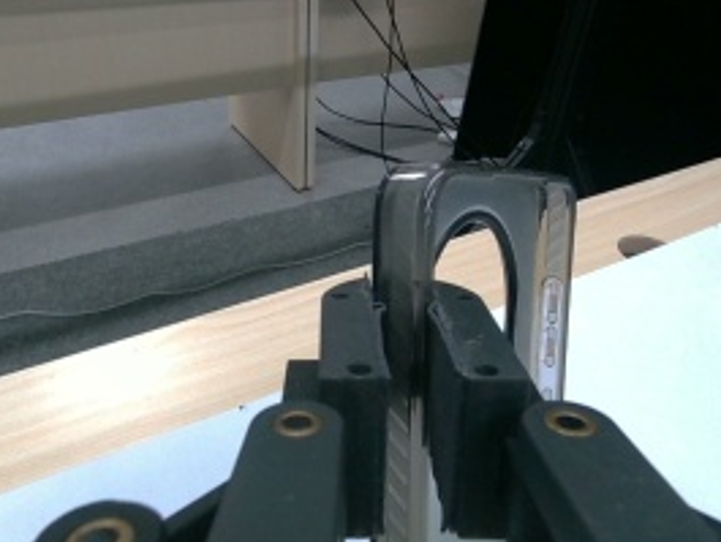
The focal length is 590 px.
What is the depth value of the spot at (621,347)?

1.2 ft

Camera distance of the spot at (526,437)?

0.2 ft

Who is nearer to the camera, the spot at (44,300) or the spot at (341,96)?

the spot at (44,300)

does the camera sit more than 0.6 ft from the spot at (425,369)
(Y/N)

N

